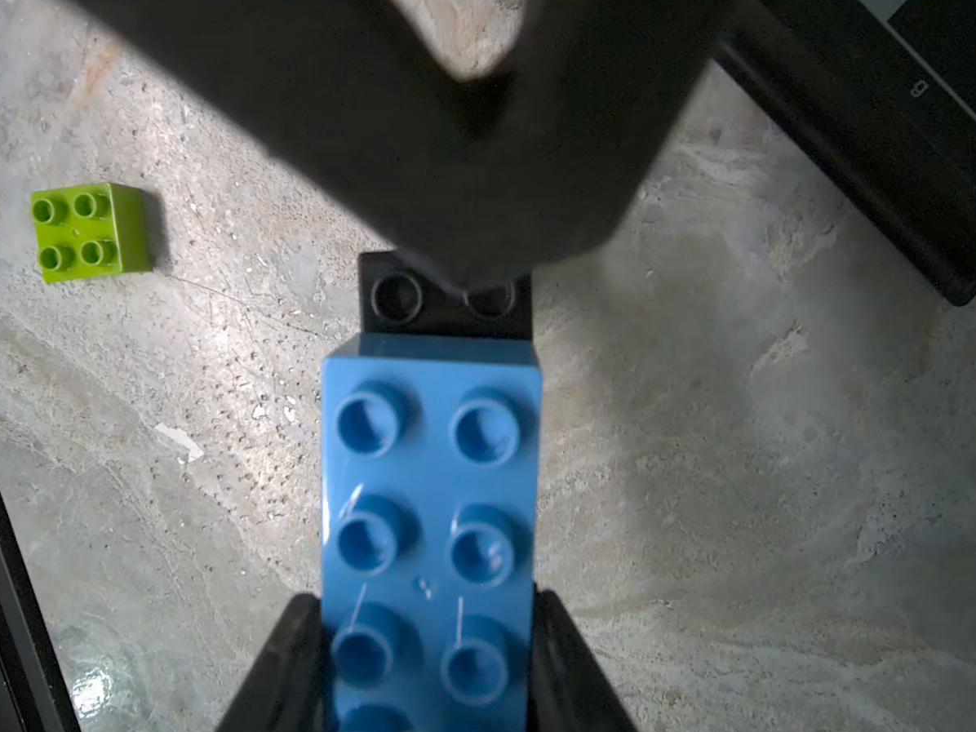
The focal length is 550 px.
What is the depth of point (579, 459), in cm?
22.2
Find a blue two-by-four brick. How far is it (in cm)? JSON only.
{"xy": [429, 402], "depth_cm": 7.1}
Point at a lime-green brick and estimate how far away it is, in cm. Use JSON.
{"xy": [86, 219], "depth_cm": 20.8}
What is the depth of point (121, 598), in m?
0.24
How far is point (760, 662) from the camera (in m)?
0.23
